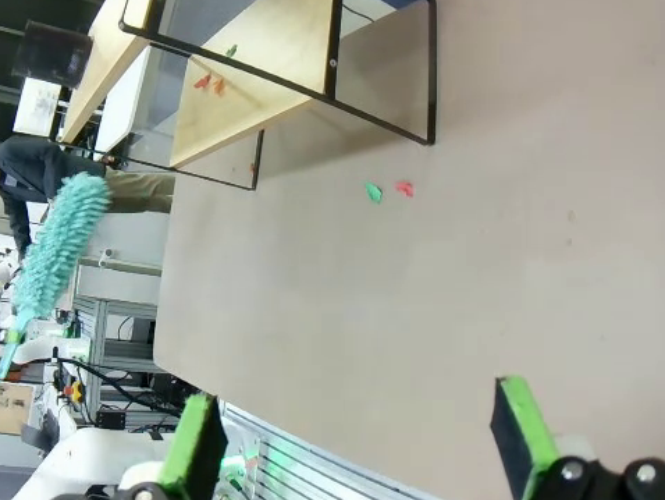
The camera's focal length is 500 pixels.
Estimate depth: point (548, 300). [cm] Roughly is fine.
42

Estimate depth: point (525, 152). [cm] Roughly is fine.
46

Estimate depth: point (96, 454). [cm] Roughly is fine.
77

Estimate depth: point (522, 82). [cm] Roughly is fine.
47

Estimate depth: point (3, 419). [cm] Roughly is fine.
239

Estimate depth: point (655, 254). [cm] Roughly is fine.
35

